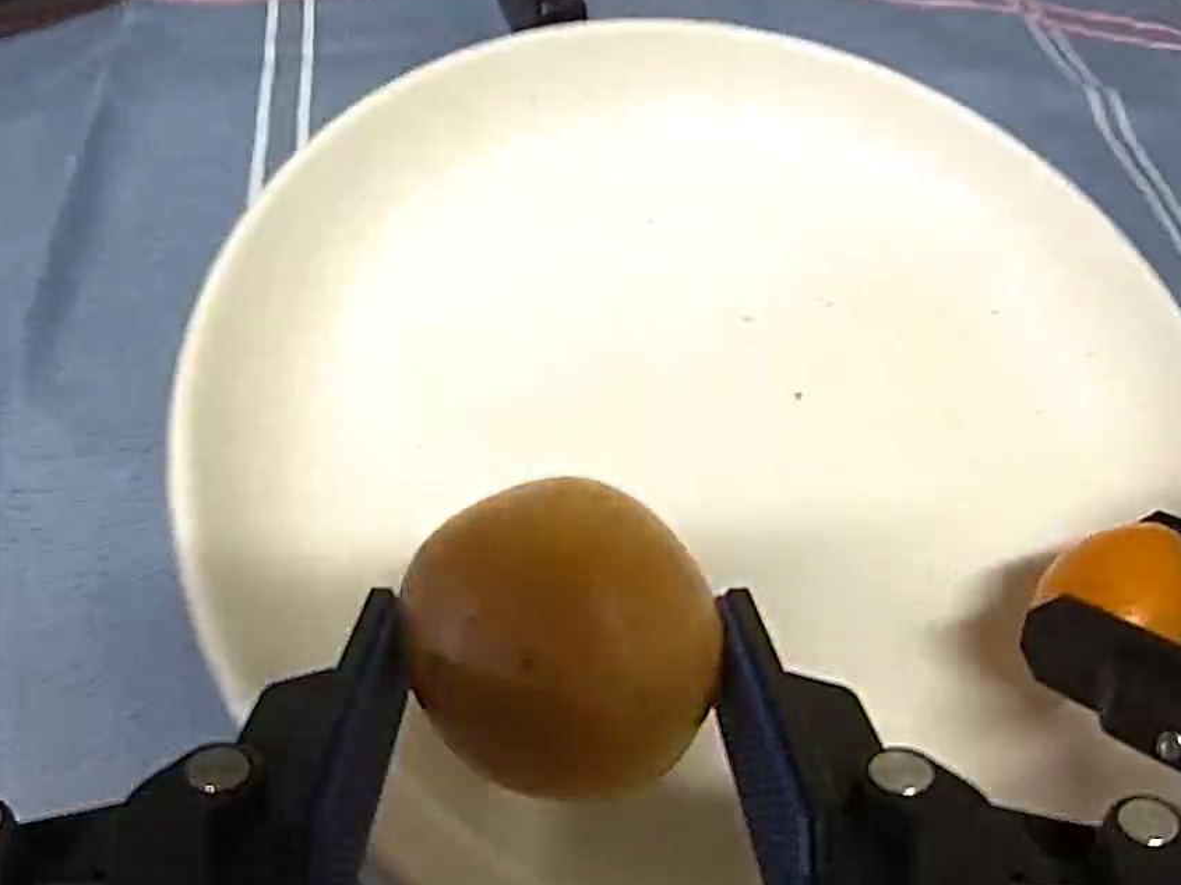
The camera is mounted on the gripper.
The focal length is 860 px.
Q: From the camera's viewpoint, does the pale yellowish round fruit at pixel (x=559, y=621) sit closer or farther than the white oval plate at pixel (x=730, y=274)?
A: Closer.
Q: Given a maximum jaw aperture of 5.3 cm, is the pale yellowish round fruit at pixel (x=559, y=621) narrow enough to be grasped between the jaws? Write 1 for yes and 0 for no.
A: 1
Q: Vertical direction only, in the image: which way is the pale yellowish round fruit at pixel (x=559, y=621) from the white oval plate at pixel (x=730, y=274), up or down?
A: Down.
